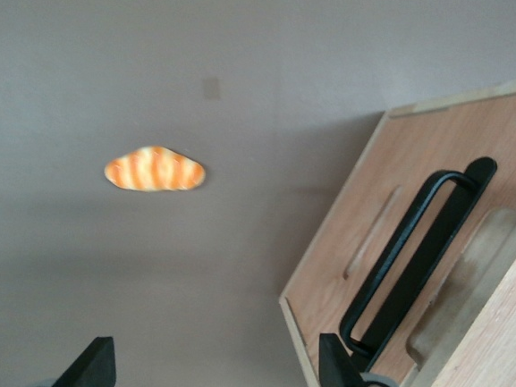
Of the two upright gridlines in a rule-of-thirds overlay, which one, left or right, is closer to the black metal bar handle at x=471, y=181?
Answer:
Right
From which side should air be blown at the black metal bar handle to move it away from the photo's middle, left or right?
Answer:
Left
